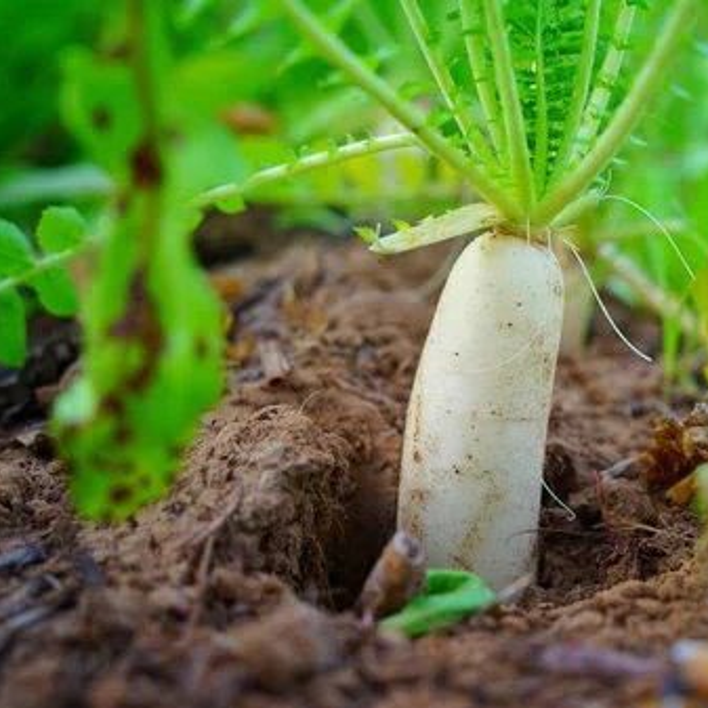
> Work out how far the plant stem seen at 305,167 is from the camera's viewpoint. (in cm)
79cm.
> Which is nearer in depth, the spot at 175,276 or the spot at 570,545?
The spot at 175,276.
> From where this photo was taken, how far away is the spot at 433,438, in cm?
82cm.
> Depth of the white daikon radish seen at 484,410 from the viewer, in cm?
81cm.
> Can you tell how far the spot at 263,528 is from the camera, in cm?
76cm.
